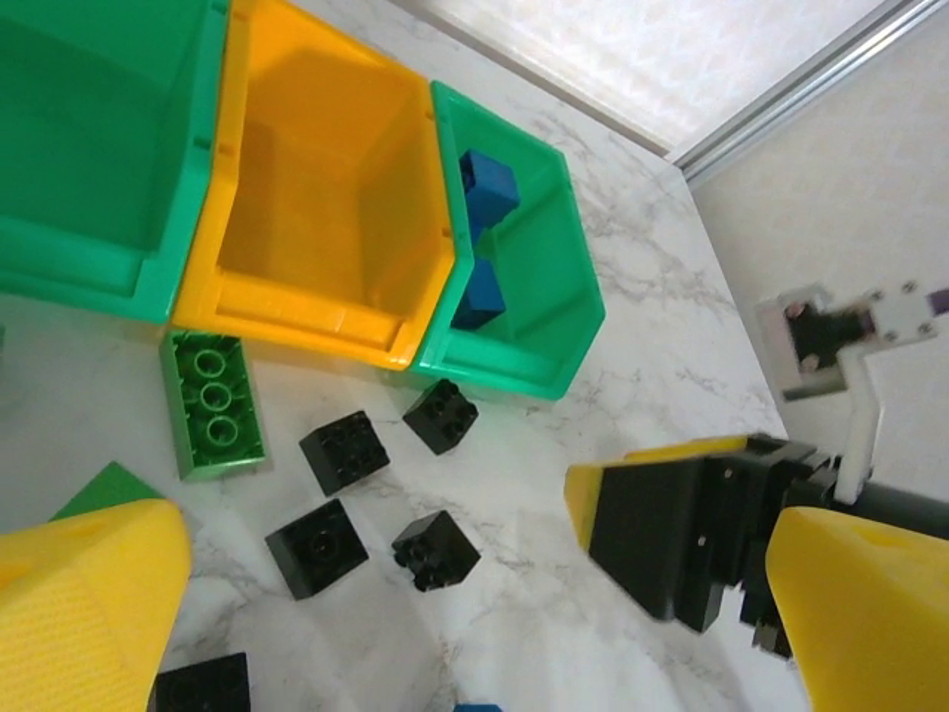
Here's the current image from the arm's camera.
When the wrist drifts left in the image from above the green lego at pixel (x=215, y=429), is it going toward or away from the blue lego at pixel (x=482, y=303)?
away from
As a diptych made by cutting this image in two, which panel omits the orange-yellow bin at pixel (x=323, y=251), left or right?
right
From the camera's view, a person staring at the green lego at pixel (x=215, y=429) hears 'look at the blue lego at pixel (x=482, y=303)'. Which way do they turn, left or right?
right
Rotating the picture 90 degrees counterclockwise, which would sit farther left, the green lego at pixel (x=215, y=429) or the blue lego at pixel (x=482, y=303)?
the blue lego
If this photo were rotated 180 degrees, would the orange-yellow bin at pixel (x=323, y=251) end up right of centre?
yes
